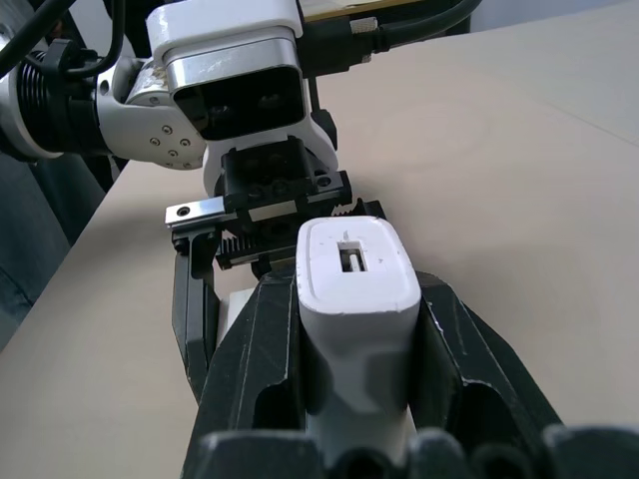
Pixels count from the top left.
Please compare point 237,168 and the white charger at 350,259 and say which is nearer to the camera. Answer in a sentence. Of point 237,168 and the white charger at 350,259, the shallower in depth is the white charger at 350,259.
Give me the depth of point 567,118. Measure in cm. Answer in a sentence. Along the camera's viewing axis, point 567,118 is 31.8 centimetres out.
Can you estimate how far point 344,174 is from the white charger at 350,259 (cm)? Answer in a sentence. The distance from the white charger at 350,259 to point 344,174 is 7.9 centimetres.
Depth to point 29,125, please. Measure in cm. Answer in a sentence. The distance between the lens and point 29,125 is 22.1 centimetres.
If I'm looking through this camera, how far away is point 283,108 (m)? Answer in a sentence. The distance between the lens and point 283,108 is 0.132 metres.
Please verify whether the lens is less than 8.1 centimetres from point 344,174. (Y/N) N
